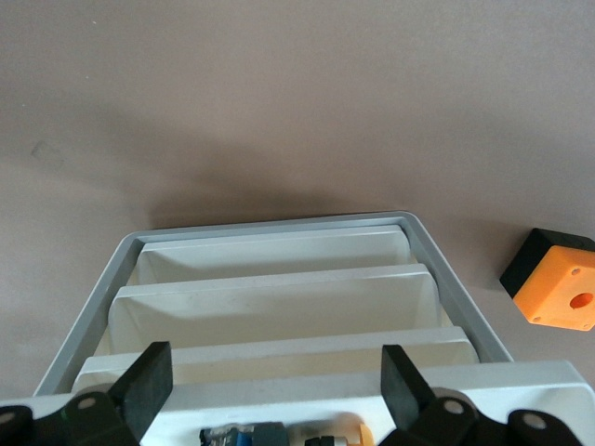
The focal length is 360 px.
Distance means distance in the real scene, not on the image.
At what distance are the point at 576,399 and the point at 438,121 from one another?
8.89 inches

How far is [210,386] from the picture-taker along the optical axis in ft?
0.555

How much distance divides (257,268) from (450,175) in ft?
0.677

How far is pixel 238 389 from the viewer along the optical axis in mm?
168

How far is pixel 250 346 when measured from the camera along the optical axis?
234 mm

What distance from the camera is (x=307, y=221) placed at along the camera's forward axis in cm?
35.3

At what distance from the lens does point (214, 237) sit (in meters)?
0.351

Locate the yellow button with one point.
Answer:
(366, 436)

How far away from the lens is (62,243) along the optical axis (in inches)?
14.59

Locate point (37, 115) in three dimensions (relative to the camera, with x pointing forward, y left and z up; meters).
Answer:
(0.300, 0.221, 0.093)

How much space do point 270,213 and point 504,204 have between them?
0.774 feet

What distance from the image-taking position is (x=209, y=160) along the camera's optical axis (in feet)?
1.070

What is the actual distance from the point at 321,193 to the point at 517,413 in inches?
10.46

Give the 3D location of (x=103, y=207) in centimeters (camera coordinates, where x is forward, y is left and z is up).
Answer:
(34.9, 19.2, 1.9)

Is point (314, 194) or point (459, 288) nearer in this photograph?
point (459, 288)

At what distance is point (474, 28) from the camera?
0.274 m

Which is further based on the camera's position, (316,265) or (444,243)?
(444,243)

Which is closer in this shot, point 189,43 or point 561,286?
point 189,43
